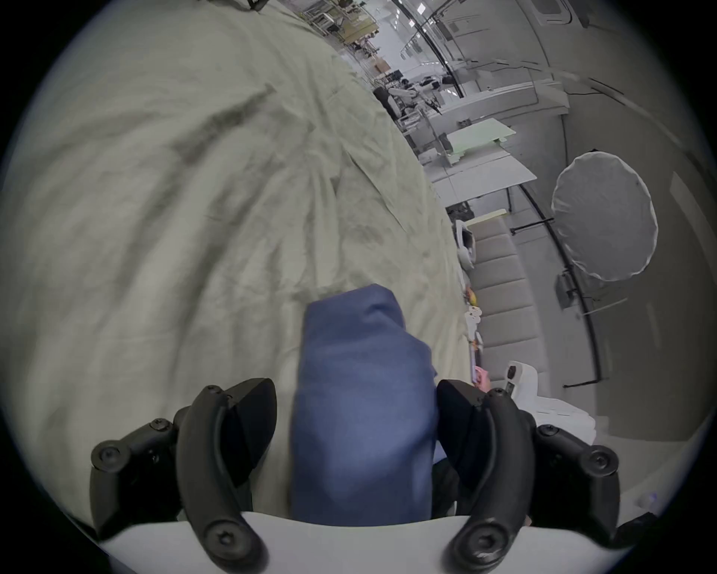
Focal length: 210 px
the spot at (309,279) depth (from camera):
13.3 cm
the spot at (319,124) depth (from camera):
18.9 cm
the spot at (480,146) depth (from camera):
308.5 cm
